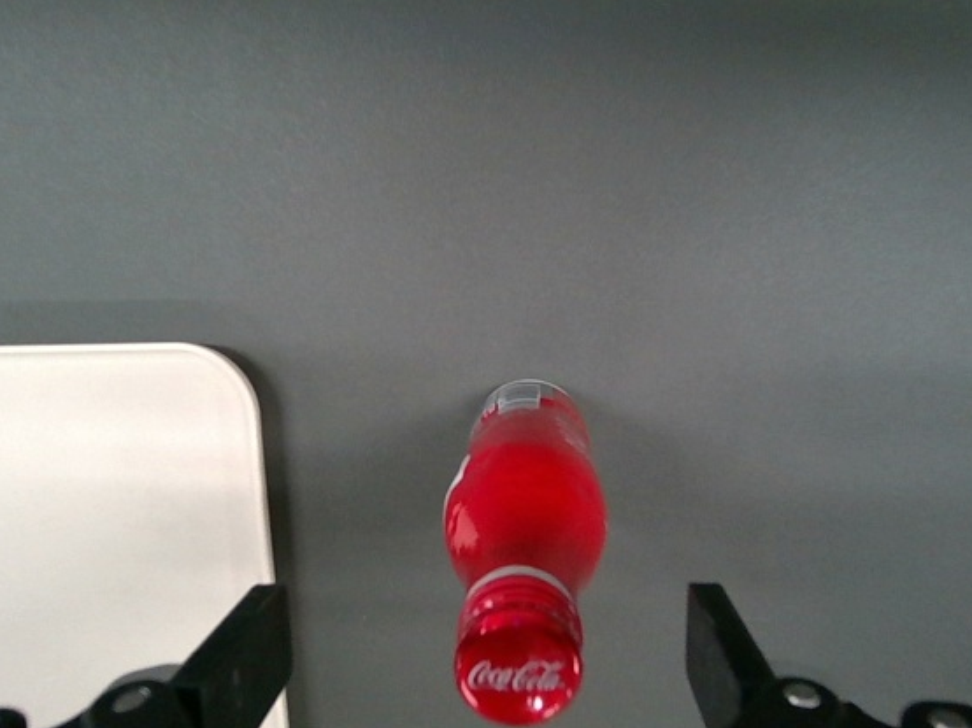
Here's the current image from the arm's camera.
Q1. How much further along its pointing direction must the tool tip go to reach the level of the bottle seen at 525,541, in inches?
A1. 1.1in

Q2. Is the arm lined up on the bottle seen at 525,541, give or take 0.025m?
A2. Yes

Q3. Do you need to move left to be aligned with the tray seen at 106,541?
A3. Yes

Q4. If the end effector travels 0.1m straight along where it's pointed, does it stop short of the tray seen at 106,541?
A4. Yes

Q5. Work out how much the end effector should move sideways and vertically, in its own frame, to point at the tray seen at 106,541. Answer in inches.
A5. 7.4in to the left, 2.0in down

